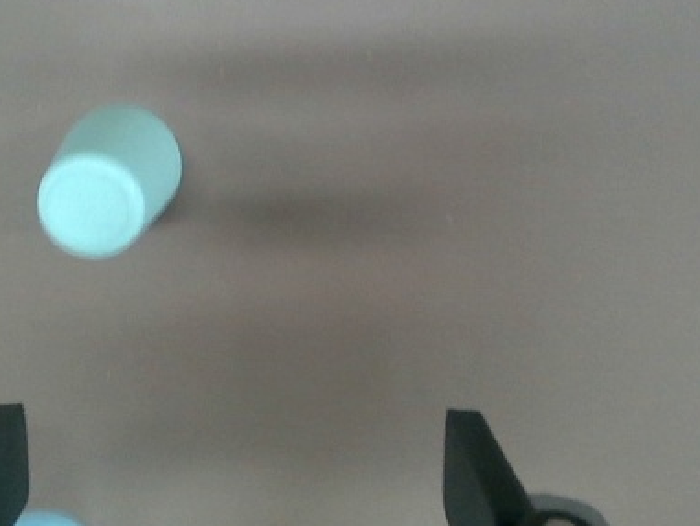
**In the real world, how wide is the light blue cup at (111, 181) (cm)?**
6.2cm

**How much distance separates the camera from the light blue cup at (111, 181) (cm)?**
36.0cm

